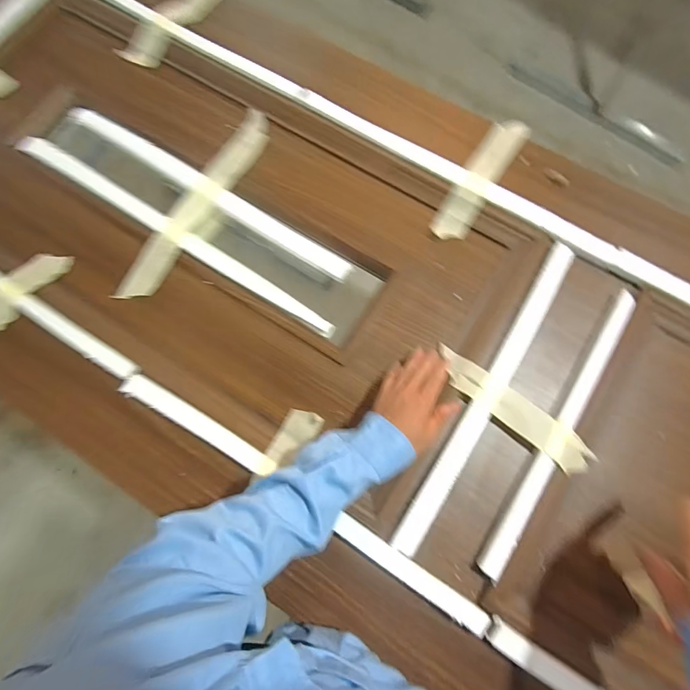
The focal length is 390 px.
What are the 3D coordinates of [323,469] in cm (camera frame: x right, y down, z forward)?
(-2.3, 13.6, 42.4)

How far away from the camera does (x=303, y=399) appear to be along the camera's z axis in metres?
0.595

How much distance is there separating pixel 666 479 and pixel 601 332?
0.782ft

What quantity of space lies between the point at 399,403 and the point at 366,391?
94 mm

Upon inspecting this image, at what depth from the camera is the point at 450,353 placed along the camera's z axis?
588mm

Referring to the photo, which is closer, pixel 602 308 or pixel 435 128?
pixel 602 308

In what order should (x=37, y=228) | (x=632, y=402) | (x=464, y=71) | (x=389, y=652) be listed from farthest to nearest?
(x=464, y=71), (x=37, y=228), (x=632, y=402), (x=389, y=652)

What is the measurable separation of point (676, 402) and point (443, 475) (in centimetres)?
36.7

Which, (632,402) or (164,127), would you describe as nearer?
(632,402)

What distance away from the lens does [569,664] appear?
478mm

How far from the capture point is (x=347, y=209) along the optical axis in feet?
2.192

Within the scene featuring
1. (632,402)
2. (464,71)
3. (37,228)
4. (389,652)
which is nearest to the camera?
(389,652)

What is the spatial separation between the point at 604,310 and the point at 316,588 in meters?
0.575

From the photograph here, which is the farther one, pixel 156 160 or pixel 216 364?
pixel 156 160

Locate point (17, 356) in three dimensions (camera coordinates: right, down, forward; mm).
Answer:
(-497, 18, 598)

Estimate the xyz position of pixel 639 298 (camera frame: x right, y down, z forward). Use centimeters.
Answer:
(44.0, -6.8, 58.8)

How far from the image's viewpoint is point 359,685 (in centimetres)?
32.7

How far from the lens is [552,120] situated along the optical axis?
1605 mm

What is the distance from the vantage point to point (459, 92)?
1.696 metres

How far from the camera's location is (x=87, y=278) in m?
0.643

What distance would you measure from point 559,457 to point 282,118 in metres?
0.708

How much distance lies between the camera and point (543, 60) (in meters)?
1.894

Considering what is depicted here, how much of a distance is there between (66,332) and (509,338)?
673 mm
